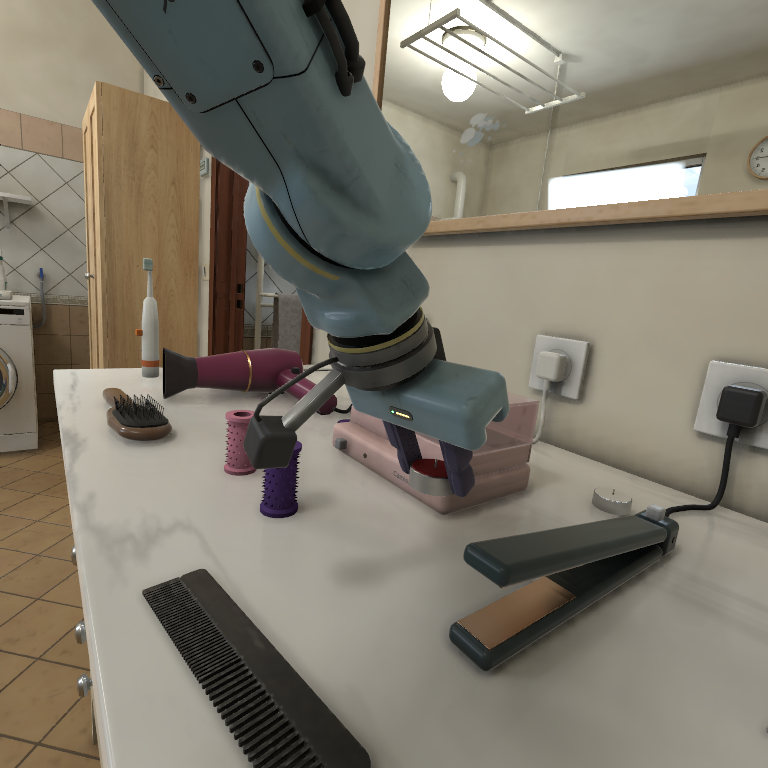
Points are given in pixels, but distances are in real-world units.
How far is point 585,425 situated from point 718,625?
0.36m

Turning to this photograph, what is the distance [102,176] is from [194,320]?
0.69 meters

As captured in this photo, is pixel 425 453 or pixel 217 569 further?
pixel 425 453

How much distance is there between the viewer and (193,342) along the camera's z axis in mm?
2215

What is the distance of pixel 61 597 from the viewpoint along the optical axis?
1479mm

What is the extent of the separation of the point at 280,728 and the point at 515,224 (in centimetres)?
68.0

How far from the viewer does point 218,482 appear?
449mm

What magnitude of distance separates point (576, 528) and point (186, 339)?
2.19 metres

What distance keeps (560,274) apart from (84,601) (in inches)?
26.09

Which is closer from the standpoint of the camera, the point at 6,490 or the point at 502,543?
the point at 502,543

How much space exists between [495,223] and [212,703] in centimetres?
70.3

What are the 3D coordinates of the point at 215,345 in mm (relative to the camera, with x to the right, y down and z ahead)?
(-751, -172, 1999)

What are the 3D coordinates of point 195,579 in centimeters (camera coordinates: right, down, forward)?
(-12.5, 12.9, 29.7)

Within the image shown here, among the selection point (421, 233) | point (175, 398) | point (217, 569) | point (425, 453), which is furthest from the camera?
point (175, 398)

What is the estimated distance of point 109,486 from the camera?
0.42 metres

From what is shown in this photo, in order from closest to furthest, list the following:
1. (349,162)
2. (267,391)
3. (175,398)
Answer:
(349,162) < (175,398) < (267,391)

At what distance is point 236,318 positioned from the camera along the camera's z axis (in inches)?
79.79

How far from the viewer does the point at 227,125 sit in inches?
7.34

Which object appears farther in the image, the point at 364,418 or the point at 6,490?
the point at 6,490

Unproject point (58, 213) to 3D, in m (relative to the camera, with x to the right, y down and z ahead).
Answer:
(-2.084, -1.092, 2.871)

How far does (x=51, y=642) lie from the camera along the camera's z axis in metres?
1.30

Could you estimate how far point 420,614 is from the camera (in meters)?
0.29

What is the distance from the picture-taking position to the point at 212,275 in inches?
76.83
